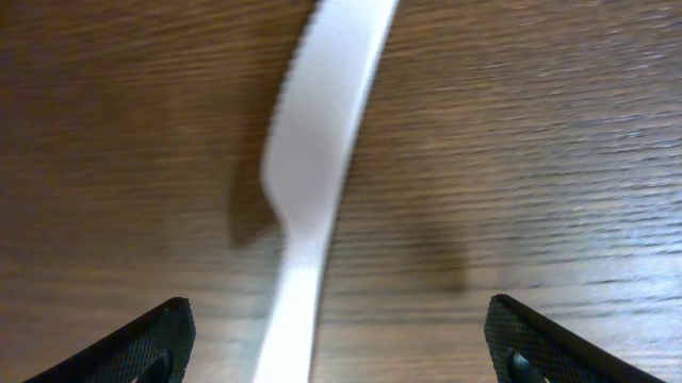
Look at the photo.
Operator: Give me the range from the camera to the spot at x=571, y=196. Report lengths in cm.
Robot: About 9.4 centimetres.
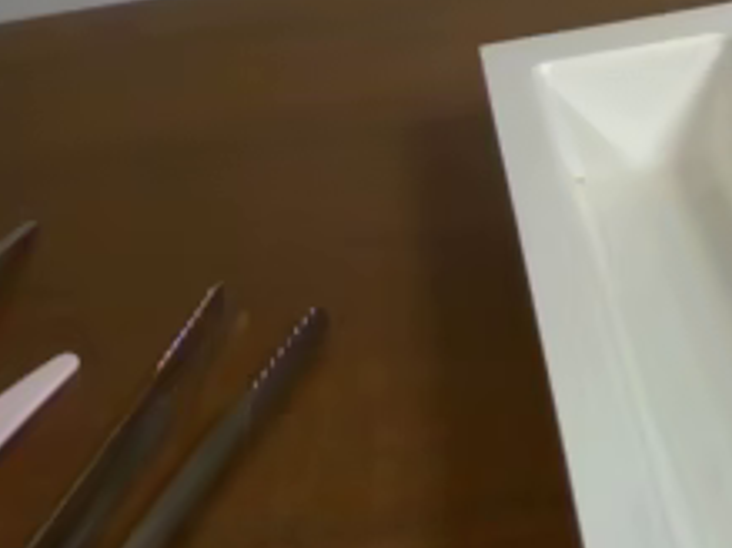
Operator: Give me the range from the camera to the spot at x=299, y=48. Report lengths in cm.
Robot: About 54.2 centimetres.
